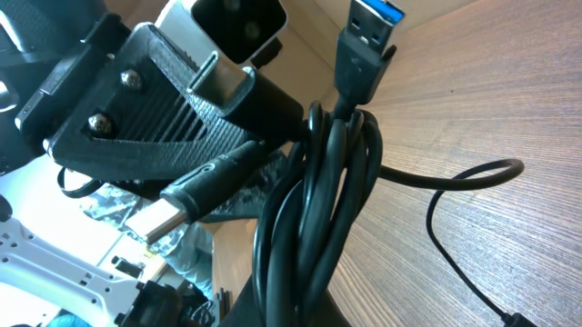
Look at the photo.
1. Estimate the distance between the camera and the spot at pixel (x=43, y=194). Measure in millimetres. A rough figure will do.
The camera depth at the spot at pixel (x=43, y=194) is 2247 millimetres.
2. At what distance from the camera does the spot at pixel (x=119, y=143) appear in millimetres? A rough figure will do.
In camera coordinates, the spot at pixel (x=119, y=143) has a depth of 105 millimetres.
3. How far does the camera sit from the spot at pixel (x=303, y=253) in millimetres? A rough figure will do.
The distance from the camera to the spot at pixel (x=303, y=253) is 78 millimetres.
4. Is the spot at pixel (x=433, y=272) more distant from the camera than 100 millimetres? True or false?
True.
5. Can you tell how far the spot at pixel (x=371, y=271) is from the camera in millimetres? A rough figure will do.
The spot at pixel (x=371, y=271) lies at roughly 328 millimetres from the camera.
6. Distance of the spot at pixel (x=513, y=270) from the lens in millimetres? A rough figure will do.
Along the camera's viewing axis, the spot at pixel (x=513, y=270) is 218 millimetres out.
7. Camera distance of the spot at pixel (x=573, y=134) in millimetres? A rough figure will do.
From the viewpoint of this photo, the spot at pixel (x=573, y=134) is 247 millimetres away.
8. If you stretched a string from the spot at pixel (x=433, y=272) straight to the spot at pixel (x=43, y=194), how long would it be in millimetres? A rough figure will do.
As the crow flies, the spot at pixel (x=433, y=272) to the spot at pixel (x=43, y=194) is 2830 millimetres.
